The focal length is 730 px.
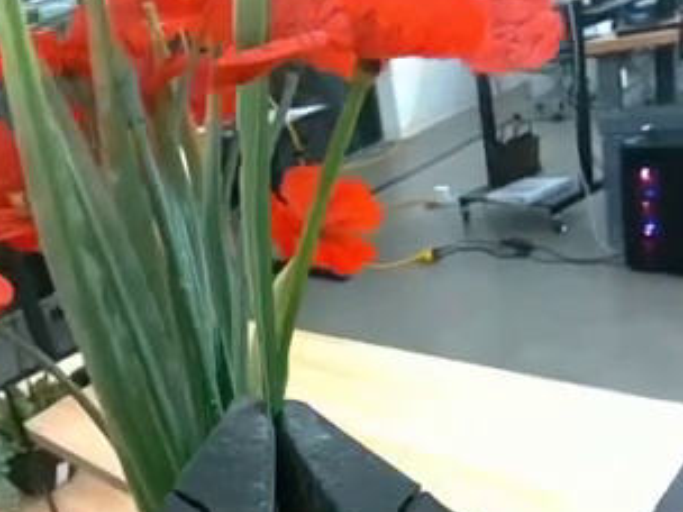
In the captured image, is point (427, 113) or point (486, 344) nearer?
point (486, 344)

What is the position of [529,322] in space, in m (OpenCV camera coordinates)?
(0.670, 0.247, 2.809)

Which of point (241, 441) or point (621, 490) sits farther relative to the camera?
point (621, 490)

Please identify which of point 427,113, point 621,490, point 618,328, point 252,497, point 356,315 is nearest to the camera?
point 252,497

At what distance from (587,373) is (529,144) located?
72.43 inches

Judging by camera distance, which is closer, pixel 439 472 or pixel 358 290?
pixel 439 472

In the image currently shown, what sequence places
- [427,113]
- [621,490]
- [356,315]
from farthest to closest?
1. [427,113]
2. [356,315]
3. [621,490]

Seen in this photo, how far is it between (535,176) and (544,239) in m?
0.556

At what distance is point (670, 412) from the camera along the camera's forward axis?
0.394m

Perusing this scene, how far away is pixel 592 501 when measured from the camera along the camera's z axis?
0.340 metres

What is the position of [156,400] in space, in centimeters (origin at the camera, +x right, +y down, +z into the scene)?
(-3.1, 2.4, 11.6)

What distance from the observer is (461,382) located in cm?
45.6

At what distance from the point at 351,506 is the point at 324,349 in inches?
18.11

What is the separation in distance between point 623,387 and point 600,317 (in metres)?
0.472

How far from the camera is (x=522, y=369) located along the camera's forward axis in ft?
8.159

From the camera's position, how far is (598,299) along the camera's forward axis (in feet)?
9.454

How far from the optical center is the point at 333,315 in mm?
3139

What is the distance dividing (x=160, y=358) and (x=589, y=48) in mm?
3288

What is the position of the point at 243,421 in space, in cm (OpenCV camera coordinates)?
(-1.3, 2.1, 9.3)

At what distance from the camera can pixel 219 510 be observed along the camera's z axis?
0.222 ft

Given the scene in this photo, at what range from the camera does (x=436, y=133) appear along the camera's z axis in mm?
5524

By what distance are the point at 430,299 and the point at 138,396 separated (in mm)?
3031

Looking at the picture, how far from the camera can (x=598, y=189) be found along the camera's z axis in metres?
3.639
